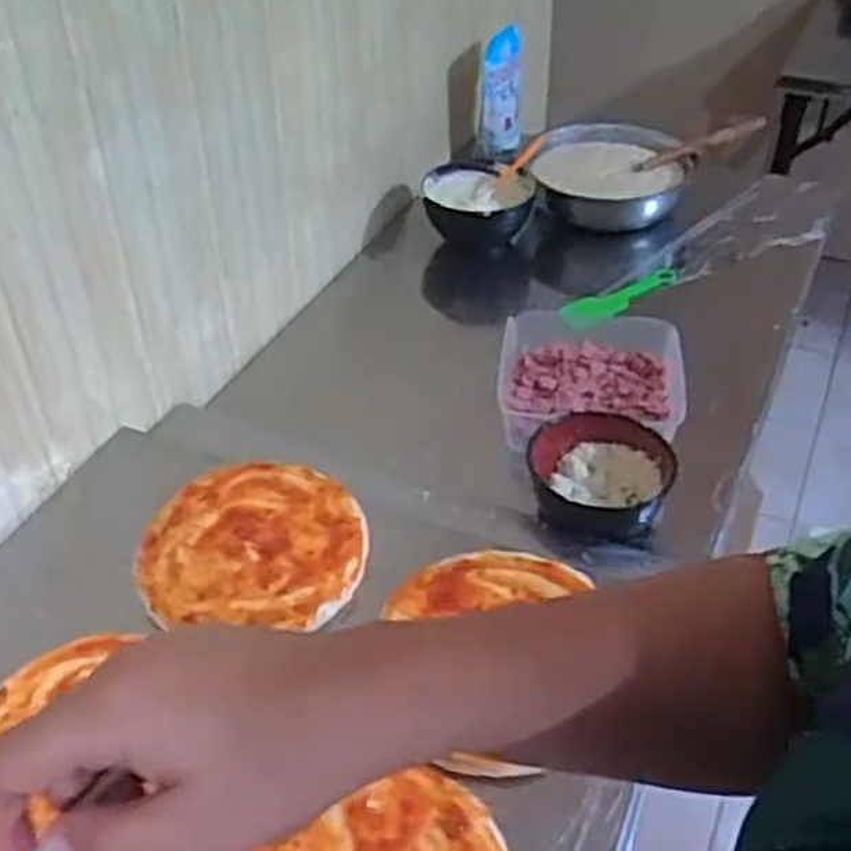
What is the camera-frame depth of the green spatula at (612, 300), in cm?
132.2
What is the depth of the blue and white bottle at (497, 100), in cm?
165.4
